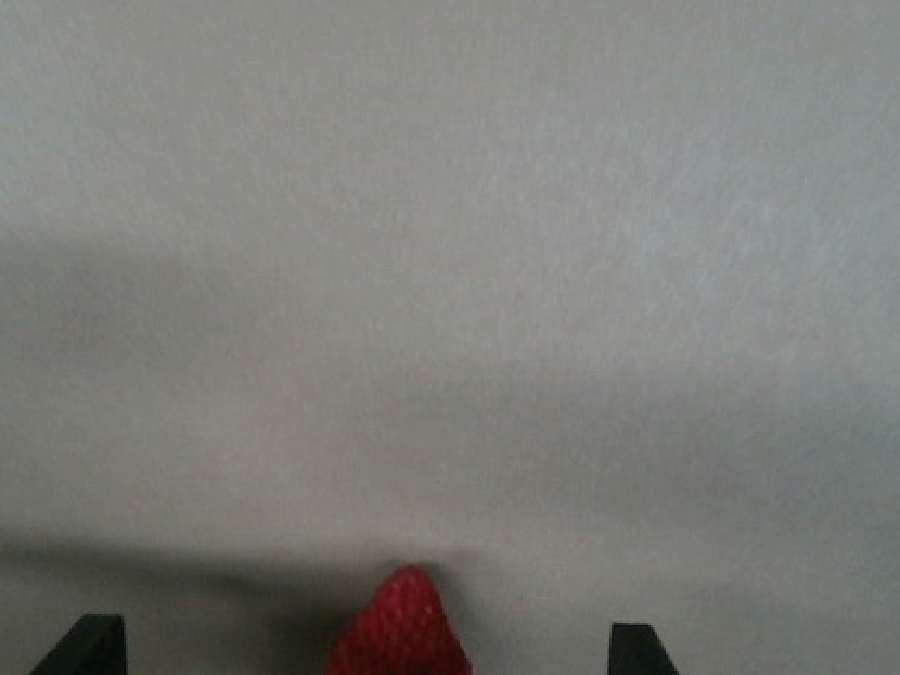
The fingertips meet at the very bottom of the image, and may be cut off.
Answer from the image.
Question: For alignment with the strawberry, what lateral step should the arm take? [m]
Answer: right 0.006 m

